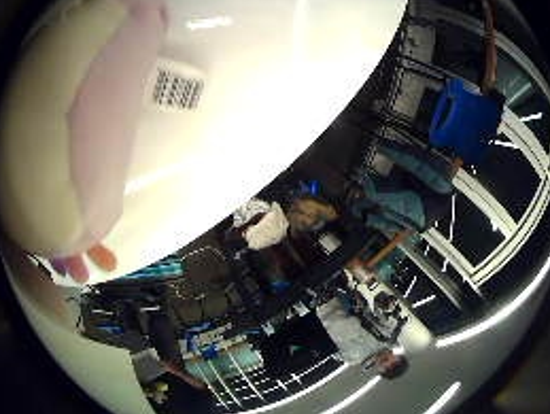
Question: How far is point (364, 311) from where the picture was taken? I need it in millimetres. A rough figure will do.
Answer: ~877 mm.

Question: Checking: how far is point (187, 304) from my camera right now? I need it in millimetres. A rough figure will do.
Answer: ~2458 mm.

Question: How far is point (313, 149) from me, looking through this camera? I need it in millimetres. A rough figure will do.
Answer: ~1260 mm.

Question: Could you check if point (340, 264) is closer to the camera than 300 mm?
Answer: Nope.

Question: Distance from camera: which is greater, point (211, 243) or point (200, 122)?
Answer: Point (211, 243).

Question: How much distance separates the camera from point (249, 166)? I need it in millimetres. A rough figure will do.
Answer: ~144 mm.

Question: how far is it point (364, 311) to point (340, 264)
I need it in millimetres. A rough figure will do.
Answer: ~479 mm.

